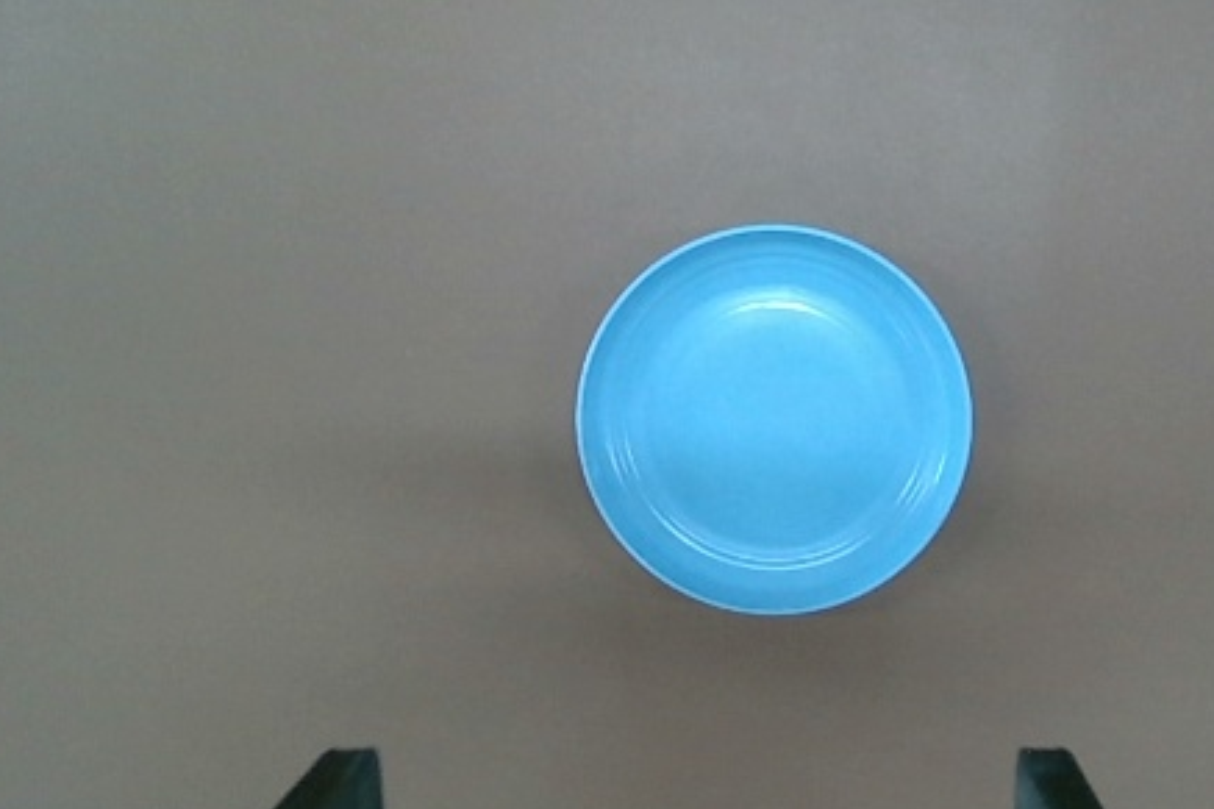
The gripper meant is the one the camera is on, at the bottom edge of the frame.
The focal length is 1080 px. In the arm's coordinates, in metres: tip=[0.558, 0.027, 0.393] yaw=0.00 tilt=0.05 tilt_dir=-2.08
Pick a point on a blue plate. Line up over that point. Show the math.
Blue plate: pixel (776, 396)
Where the gripper would land: (770, 383)
Gap right in the picture ≈ 0.003 m
Gap up in the picture ≈ -0.006 m
Picture right, in the arm's axes = (cos(yaw), sin(yaw)) = (cos(0.00), sin(0.00)) = (1.000, 0.000)
Picture up, in the arm's axes = (-sin(yaw), cos(yaw)) = (0.000, 1.000)
Move = gap right × picture right + gap up × picture up = 0.003 × (1.000, 0.000) + (-0.006) × (0.000, 1.000) = (0.003, -0.006) m
Goal = tip + move = (0.558, 0.027) + (0.003, -0.006) = (0.561, 0.021) m
Distance to move = √(0.003² + (-0.006)²) = 0.007 m
Lined up before moving (within 0.02 m)? 0.007 < 0.02, so yes
